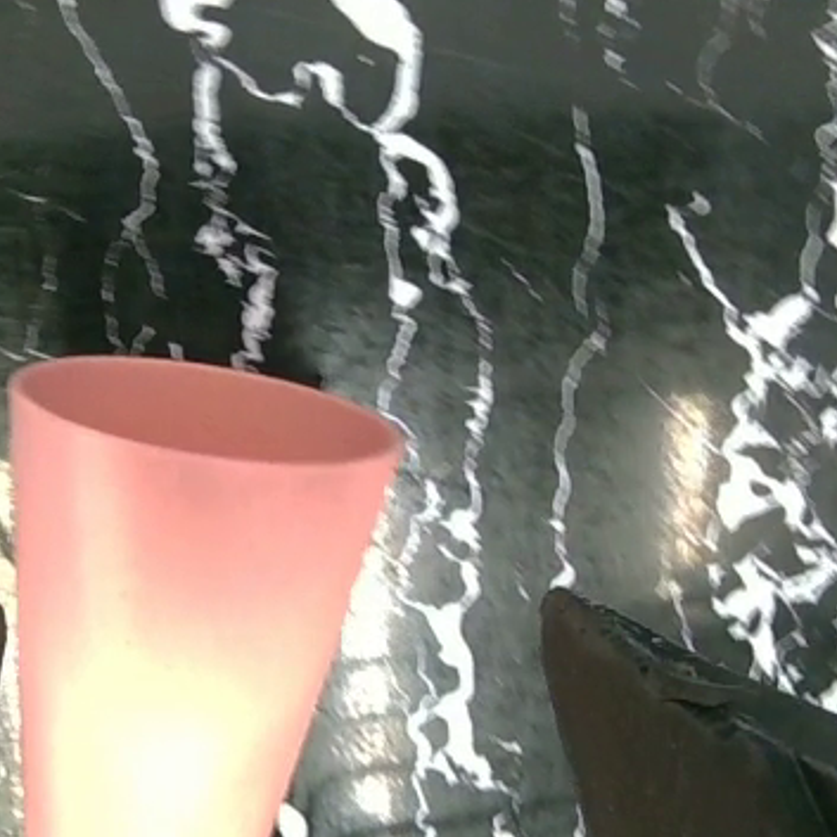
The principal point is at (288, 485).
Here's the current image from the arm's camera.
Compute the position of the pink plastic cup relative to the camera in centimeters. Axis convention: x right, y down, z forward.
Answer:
(-1.6, 0.3, 17.0)
